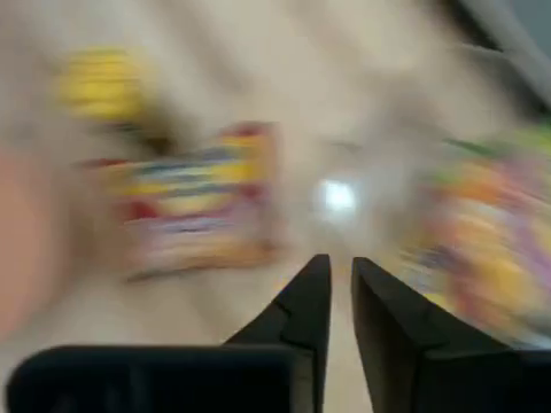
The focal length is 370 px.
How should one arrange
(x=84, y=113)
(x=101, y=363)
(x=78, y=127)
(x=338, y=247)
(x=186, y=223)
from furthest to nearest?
(x=78, y=127)
(x=338, y=247)
(x=186, y=223)
(x=84, y=113)
(x=101, y=363)

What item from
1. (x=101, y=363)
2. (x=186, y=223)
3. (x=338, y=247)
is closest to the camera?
(x=101, y=363)

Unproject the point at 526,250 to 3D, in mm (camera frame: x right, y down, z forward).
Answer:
(166, 29, 232)

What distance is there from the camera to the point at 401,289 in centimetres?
7.8

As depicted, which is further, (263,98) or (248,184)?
(263,98)

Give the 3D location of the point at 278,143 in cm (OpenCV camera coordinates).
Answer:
(0.3, -5.7, 34.2)

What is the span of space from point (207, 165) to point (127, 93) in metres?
0.070

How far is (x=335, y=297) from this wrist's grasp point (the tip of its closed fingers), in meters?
0.227

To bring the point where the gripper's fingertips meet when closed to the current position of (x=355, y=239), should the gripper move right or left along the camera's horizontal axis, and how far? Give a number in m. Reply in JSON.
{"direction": "right", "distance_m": 0.052}

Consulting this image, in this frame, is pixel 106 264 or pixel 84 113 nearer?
pixel 84 113

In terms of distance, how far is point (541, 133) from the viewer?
0.327m

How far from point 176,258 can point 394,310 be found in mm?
247

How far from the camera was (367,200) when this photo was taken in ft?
1.090

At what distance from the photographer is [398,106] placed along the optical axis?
34.1 cm

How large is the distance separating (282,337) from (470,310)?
0.236 metres

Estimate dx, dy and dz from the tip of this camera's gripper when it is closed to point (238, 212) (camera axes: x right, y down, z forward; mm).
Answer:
(-48, -14, 180)

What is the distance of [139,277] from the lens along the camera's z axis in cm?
32.9

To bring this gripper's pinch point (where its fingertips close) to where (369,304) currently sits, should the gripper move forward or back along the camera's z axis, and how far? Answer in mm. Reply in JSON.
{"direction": "back", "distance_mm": 27}

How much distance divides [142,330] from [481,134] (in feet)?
1.157

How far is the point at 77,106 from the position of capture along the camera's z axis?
0.241 meters

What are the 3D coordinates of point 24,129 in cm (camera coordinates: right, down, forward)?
(-22.5, -7.0, 35.4)

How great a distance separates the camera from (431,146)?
335 mm

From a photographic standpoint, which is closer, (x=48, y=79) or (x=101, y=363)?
(x=101, y=363)

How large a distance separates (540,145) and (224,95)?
0.298 meters

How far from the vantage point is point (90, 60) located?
9.53 inches

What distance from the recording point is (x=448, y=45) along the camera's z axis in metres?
0.345

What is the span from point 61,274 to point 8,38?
22.5 cm
